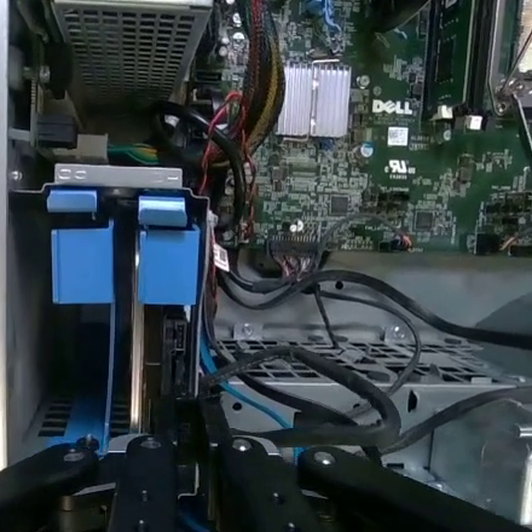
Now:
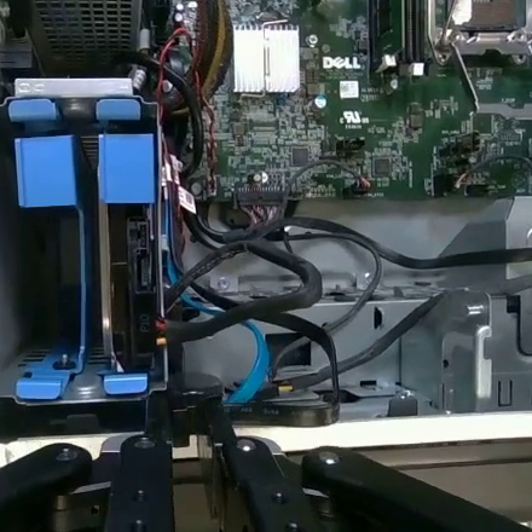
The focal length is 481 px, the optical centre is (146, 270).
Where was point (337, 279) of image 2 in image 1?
[365, 331]
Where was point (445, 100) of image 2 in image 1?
[499, 153]
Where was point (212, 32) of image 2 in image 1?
[263, 83]
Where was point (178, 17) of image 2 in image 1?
[222, 51]
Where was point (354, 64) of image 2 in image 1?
[406, 109]
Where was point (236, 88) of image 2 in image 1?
[278, 131]
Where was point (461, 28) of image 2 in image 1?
[525, 76]
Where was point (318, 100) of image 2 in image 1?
[364, 149]
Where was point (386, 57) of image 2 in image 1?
[442, 107]
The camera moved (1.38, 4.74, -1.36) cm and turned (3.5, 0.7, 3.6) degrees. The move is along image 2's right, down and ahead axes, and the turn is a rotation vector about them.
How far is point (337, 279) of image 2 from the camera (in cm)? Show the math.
In image 1: (365, 331)
Lens distortion: small
With the camera's turn undone = (365, 331) rotated by (-3.5, -0.7, -3.6) degrees = (364, 347)
Shift in y = 347 - 279 = 68 px
Pixels from centre = 347 - 270 = 77 px
Depth = (focal length * move down - pixels from centre * move ahead) / shift = (481 * 4.74 - 77 * (-1.36)) / 68 = (2279.94 - (-104.72)) / 68 = 2384.66 / 68 = 35.1 cm
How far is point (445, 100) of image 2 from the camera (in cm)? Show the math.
In image 1: (499, 153)
Lens distortion: too large to triangulate
Estimated depth ~ 33.3 cm
